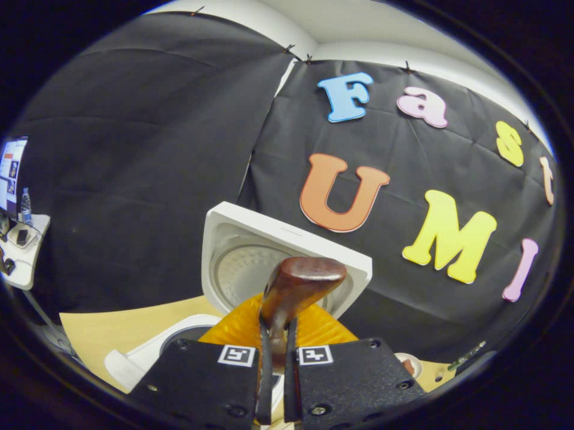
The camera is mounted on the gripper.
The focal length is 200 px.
Input: When you look at this photo, can you tell me which of the two, the open lid seen at [250, 257] or the point at [363, 337], is positioned farther away from the camera that took it?
Output: the point at [363, 337]
Input: which of the dark brown spoon seen at [298, 286] and the point at [227, 169] does the camera see from farther away
Output: the point at [227, 169]
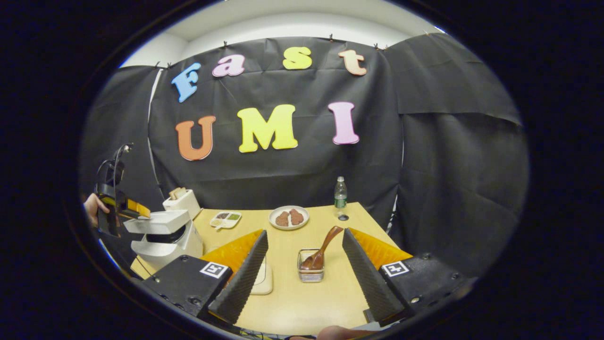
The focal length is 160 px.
Input: When you look at this photo, can you tell me which of the two, the point at [265, 149] or the curved wooden spoon seen at [323, 248], is positioned farther away from the camera that took it?
Output: the point at [265, 149]
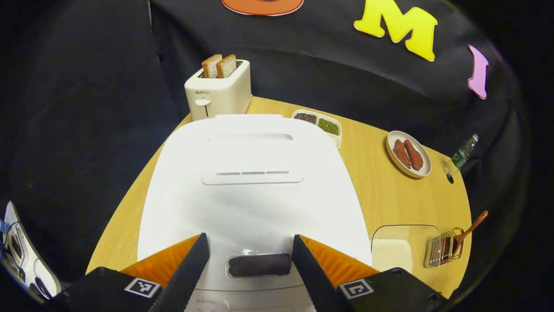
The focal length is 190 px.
Input: When you look at this photo, can you tell me which of the two, the point at [249, 297] or the smooth white rice cooker seen at [249, 186], is positioned farther away from the camera that took it?
Output: the smooth white rice cooker seen at [249, 186]
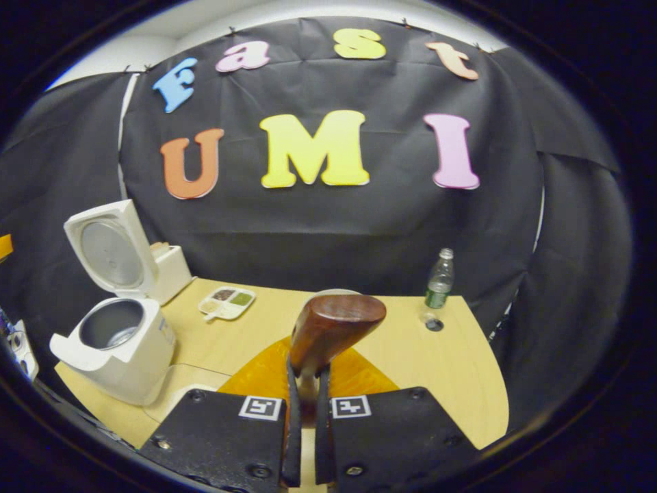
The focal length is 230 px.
Input: When you look at this photo, can you tell me which of the two, the wooden table seen at [454, 370] or the white box seen at [173, 267], is positioned farther away from the camera that took it?
Output: the white box
